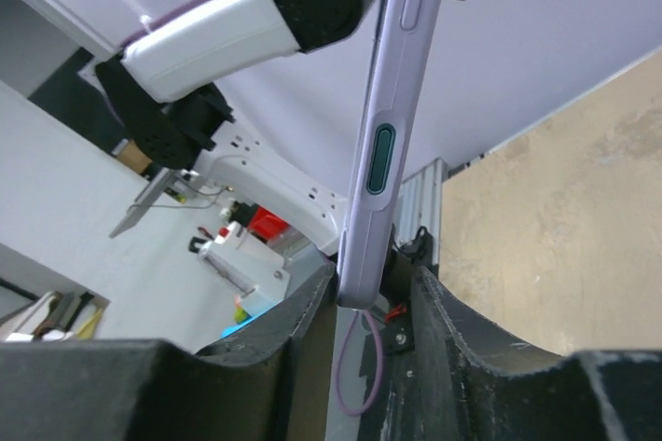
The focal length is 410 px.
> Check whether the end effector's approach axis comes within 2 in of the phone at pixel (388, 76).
no
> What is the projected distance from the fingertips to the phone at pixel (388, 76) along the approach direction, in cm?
About 0.9 cm, forward only.
